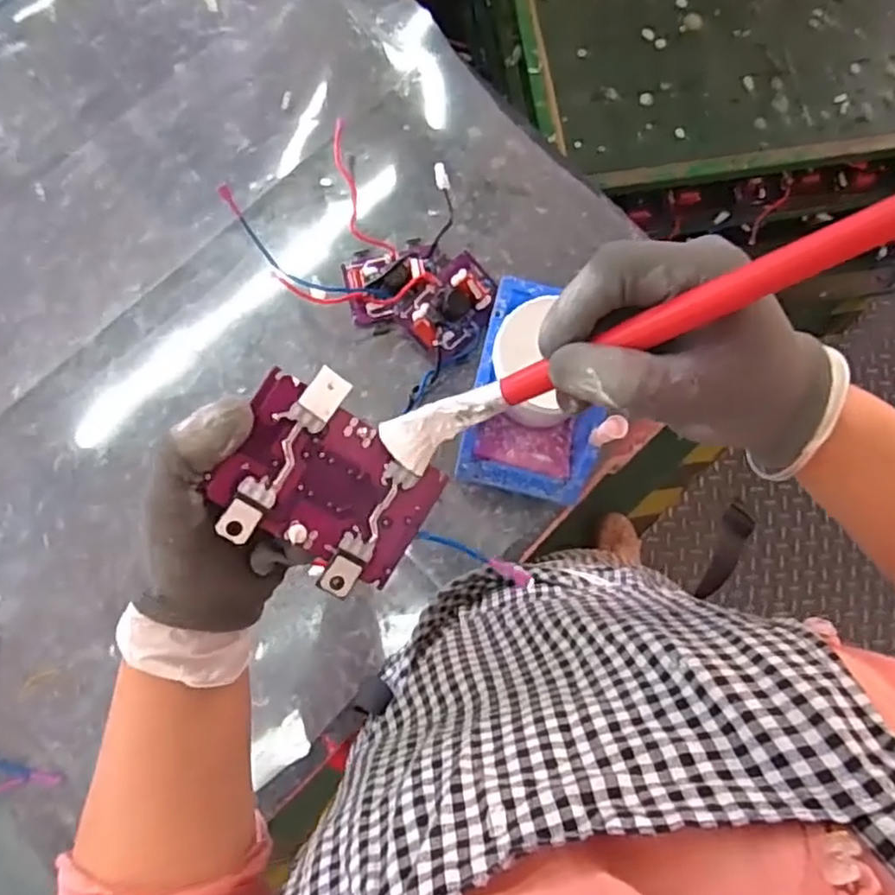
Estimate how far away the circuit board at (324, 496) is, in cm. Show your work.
Opposite edges: (253, 394), (436, 503)
Real size ≈ 9.7 cm
Size in pixels = √((436 − 253)² + (503 − 394)²) = 213 px
Focal length ≈ 670 px
Depth = focal length × real size ÷ size in pixels = 670 × 9.7 ÷ 213 = 30.5 cm
